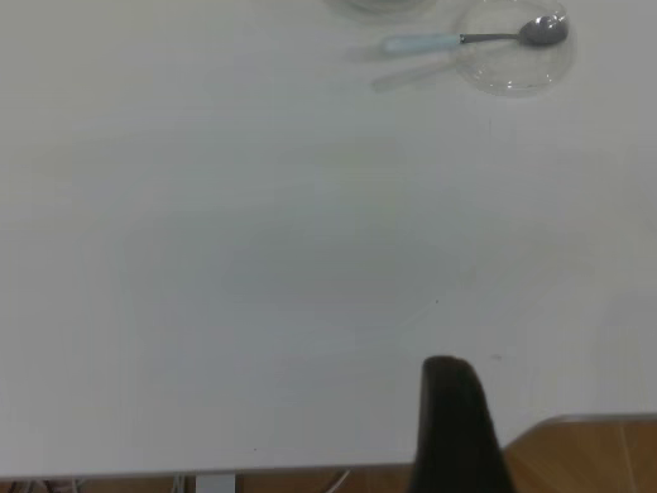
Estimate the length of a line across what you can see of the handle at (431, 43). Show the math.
Real size ≈ 5.8 cm
Opposite edges: (382, 46), (461, 42)
Size in the image = √((461 − 382)² + (46 − 42)²) = 79 px
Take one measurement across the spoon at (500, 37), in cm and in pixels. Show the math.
Real size ≈ 13.2 cm
Opposite edges: (386, 53), (567, 28)
Size in the image = √((567 − 386)² + (53 − 28)²) = 183 px
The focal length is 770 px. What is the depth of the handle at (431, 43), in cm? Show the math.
Distance = focal length × real size / size in the image = 770 × 5.8 / 79 = 56.5 cm
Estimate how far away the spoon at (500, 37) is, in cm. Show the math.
Distance = focal length × real size / size in the image = 770 × 13.2 / 183 = 55.5 cm
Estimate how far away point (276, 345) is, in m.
0.482
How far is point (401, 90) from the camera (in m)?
0.558
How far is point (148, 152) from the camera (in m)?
0.546
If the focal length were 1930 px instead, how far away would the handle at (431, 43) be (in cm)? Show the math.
Distance = focal length × real size / size in the image = 1930 × 5.8 / 79 = 141.7 cm
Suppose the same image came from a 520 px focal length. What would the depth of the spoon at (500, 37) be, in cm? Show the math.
Distance = focal length × real size / size in the image = 520 × 13.2 / 183 = 37.5 cm
